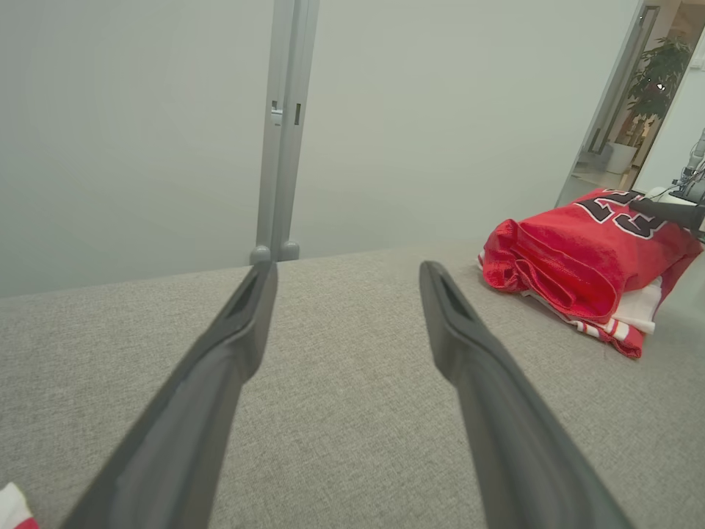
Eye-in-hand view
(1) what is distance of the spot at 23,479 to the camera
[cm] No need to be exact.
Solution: From the viewpoint of this photo, the spot at 23,479 is 15 cm away.
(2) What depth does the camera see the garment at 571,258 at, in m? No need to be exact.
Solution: Seen from the camera, the garment at 571,258 lies at a depth of 0.40 m.
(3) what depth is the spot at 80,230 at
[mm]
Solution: The spot at 80,230 sits 507 mm from the camera.
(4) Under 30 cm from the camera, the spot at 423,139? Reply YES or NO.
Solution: NO
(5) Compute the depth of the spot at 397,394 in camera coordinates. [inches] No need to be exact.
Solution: Along the camera's viewing axis, the spot at 397,394 is 9 in out.
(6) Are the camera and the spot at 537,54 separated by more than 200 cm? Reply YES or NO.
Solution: NO
